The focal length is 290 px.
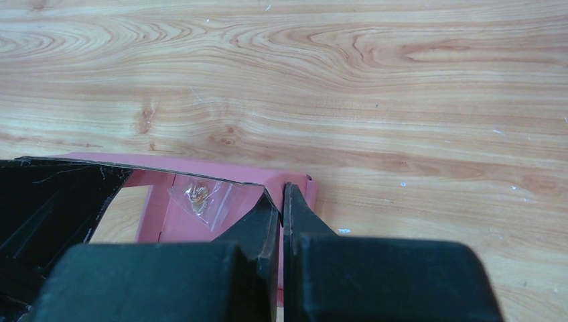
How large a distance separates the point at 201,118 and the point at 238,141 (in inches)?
1.76

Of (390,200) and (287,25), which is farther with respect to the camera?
(287,25)

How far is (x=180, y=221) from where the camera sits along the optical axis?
0.24 meters

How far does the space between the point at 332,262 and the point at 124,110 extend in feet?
1.01

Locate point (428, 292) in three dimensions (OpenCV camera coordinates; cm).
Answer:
(1.6, 1.4, 3.0)

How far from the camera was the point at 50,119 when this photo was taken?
0.31m

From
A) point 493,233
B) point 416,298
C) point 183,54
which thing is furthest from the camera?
point 183,54

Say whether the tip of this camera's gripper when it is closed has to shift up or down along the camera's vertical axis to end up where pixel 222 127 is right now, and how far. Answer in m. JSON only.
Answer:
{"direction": "up", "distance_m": 0.046}

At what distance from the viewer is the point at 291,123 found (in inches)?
9.43

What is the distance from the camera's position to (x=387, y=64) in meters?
0.23

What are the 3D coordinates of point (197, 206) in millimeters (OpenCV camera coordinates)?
(-69, 39, 236)

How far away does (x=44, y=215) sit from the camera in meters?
0.14

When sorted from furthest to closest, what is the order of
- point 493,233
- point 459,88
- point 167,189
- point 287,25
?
point 287,25
point 167,189
point 459,88
point 493,233

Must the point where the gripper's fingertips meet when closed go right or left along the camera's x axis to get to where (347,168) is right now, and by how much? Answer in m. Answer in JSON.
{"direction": "right", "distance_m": 0.056}

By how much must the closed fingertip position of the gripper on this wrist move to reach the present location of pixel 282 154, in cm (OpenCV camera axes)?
(0.7, -2.2, 8.4)

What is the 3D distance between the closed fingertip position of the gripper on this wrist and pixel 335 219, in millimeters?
80

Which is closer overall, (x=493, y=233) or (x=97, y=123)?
(x=493, y=233)

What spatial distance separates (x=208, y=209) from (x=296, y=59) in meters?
0.15

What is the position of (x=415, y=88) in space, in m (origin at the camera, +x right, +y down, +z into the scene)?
(0.105, -0.055, 0.223)

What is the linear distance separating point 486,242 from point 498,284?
25 mm

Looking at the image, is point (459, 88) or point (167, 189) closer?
point (459, 88)

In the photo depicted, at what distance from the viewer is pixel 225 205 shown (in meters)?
0.23

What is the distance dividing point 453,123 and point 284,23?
0.17m

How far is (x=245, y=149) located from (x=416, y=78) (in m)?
0.15

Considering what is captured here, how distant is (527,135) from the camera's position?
19.5cm

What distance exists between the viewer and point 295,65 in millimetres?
253

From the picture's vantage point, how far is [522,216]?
0.602 ft
